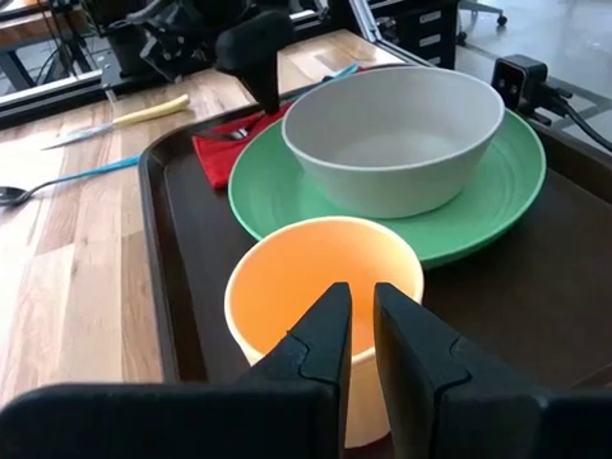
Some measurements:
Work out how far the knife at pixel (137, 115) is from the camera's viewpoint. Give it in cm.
60.1

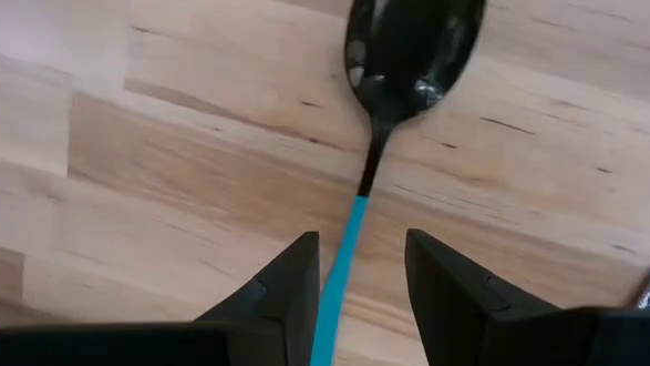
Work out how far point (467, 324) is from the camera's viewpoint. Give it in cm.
6.5

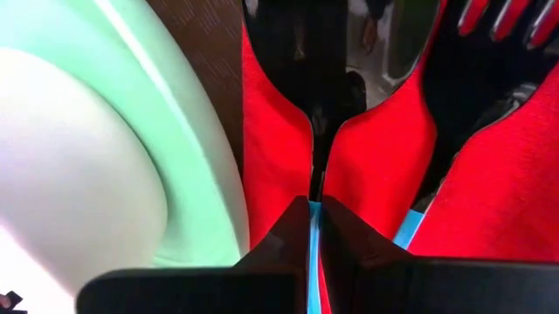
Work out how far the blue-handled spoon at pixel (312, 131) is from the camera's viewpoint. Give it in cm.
9.3

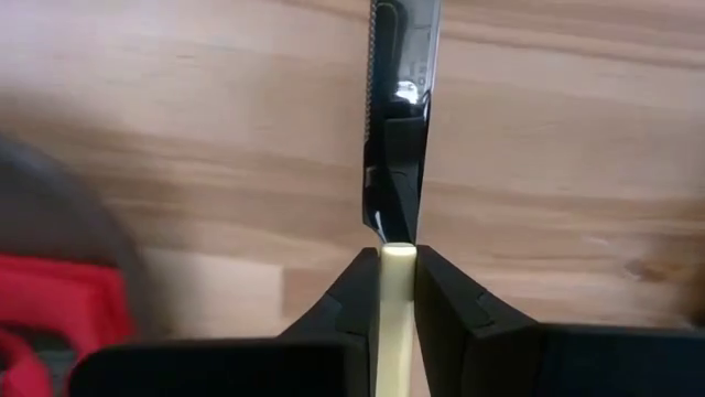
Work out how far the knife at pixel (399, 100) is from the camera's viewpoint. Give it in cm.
8.9

